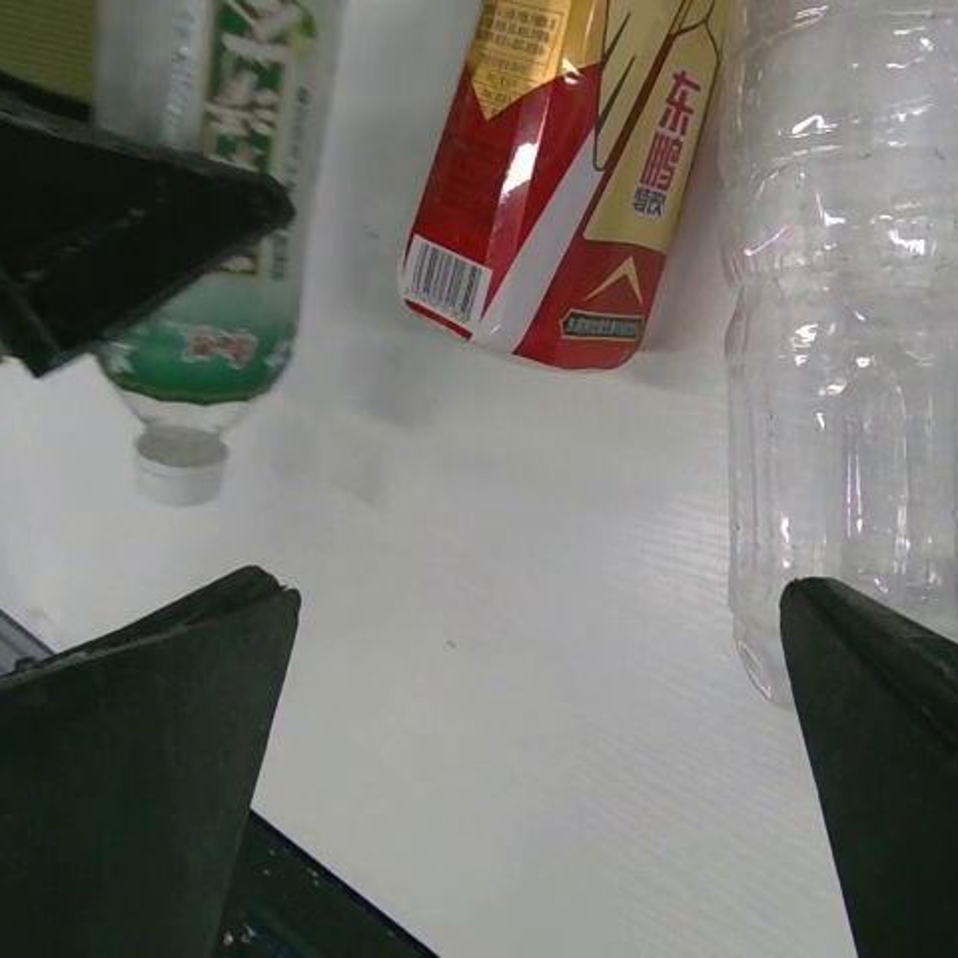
**Question:** Operator check: the green-label bottle located at (210, 64) left or right of TCP?
**Answer:** left

**Question:** Measured only along the gripper's pointing direction, how far away from the fingertips is the green-label bottle located at (210, 64) (cm)?
**Answer:** 14.5

